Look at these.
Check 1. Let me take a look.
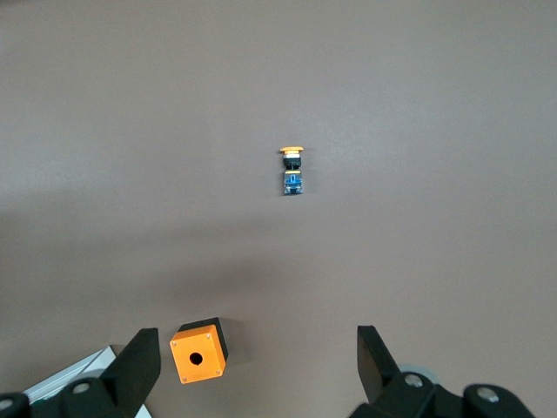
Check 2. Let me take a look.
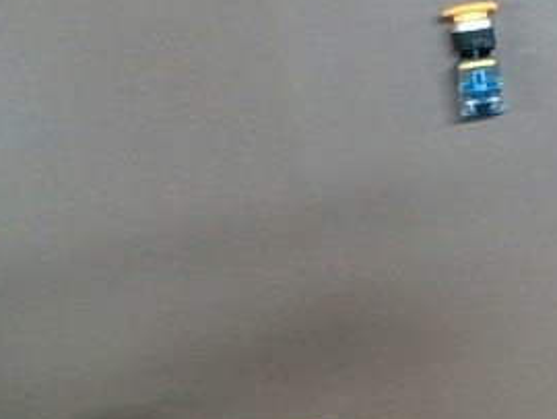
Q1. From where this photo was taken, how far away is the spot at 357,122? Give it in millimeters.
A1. 578mm

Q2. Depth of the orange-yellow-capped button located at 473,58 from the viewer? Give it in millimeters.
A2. 527mm

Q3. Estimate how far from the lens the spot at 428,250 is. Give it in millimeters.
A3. 582mm

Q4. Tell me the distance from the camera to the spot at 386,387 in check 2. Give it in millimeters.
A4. 605mm

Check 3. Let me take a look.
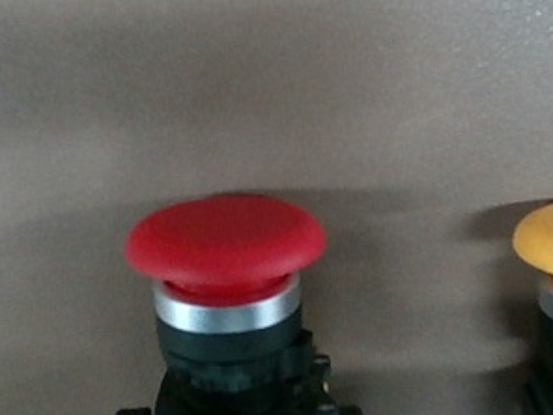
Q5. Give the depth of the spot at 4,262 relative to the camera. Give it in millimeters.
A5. 170mm

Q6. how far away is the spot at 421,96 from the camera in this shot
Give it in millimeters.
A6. 151mm

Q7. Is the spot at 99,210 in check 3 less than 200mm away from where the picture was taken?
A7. yep

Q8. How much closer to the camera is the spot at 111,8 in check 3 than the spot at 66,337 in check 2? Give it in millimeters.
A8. 499mm

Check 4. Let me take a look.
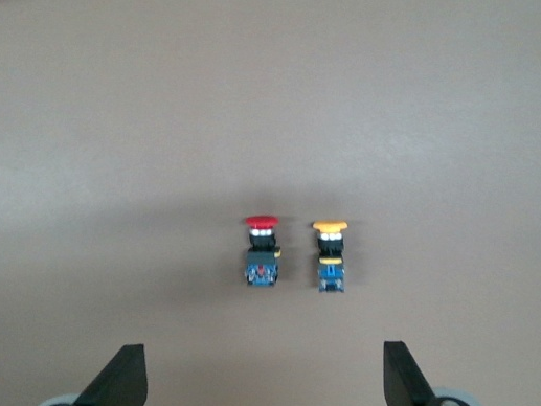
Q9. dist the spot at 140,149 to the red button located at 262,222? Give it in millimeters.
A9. 176mm

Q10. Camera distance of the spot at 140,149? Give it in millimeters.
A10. 498mm

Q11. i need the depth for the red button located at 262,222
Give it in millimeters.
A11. 460mm

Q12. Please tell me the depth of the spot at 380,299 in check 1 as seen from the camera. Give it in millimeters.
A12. 600mm

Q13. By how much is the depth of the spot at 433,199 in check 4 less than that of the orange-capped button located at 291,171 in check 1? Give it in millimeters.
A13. 89mm

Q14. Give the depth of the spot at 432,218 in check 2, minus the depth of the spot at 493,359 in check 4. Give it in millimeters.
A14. 114mm

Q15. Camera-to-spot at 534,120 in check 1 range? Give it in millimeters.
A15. 560mm

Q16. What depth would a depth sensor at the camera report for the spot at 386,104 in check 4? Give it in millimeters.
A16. 458mm

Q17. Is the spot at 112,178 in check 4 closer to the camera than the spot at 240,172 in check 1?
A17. yep

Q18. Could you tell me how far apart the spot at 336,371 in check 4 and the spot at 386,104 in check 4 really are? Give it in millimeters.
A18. 325mm

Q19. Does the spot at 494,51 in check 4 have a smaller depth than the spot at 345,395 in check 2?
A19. yep

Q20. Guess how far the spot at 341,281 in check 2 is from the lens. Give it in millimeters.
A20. 599mm

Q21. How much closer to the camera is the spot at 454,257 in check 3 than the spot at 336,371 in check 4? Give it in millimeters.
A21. 328mm

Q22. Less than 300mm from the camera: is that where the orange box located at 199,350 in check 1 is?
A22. nope

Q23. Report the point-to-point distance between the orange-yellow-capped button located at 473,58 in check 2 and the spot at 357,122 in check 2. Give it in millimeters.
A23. 98mm

